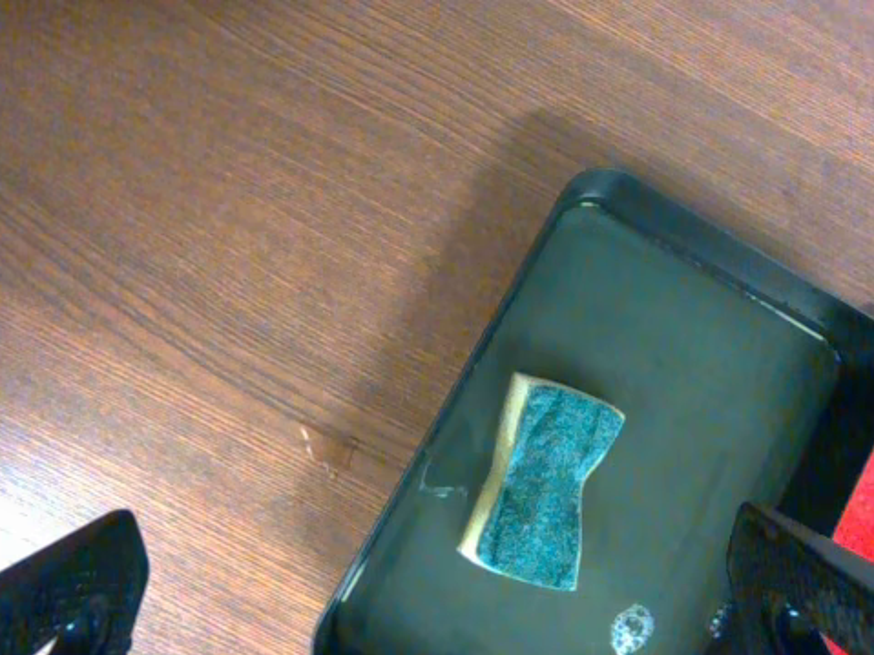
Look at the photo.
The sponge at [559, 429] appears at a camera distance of 27.7cm.
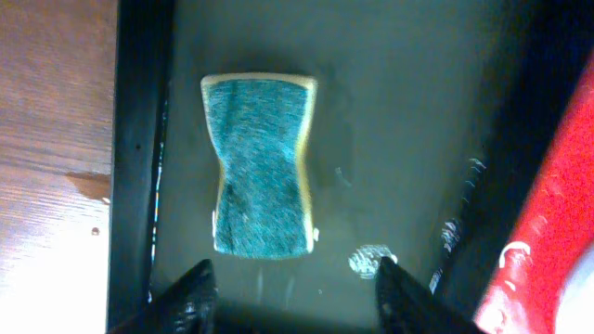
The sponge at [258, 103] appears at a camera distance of 13.8cm.
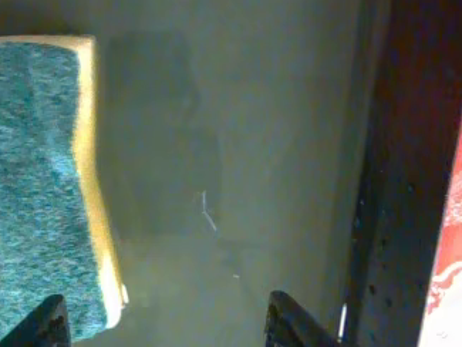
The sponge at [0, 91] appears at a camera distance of 12.7cm.
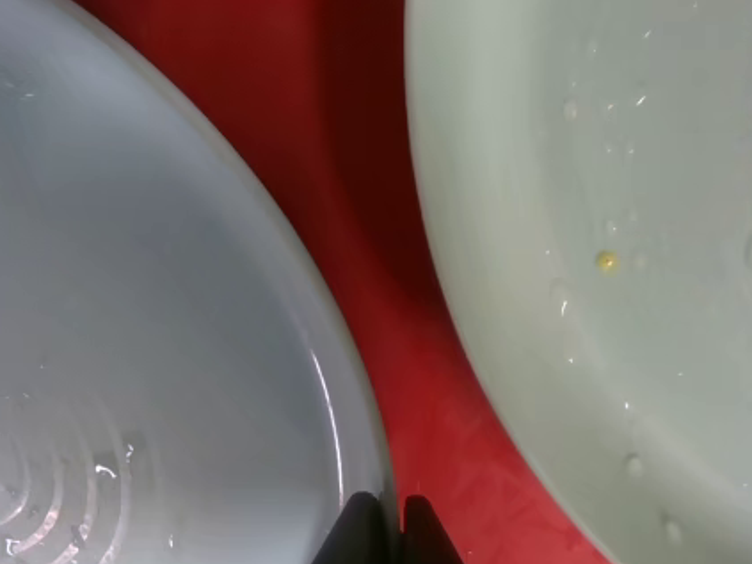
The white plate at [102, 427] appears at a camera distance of 11.2cm.
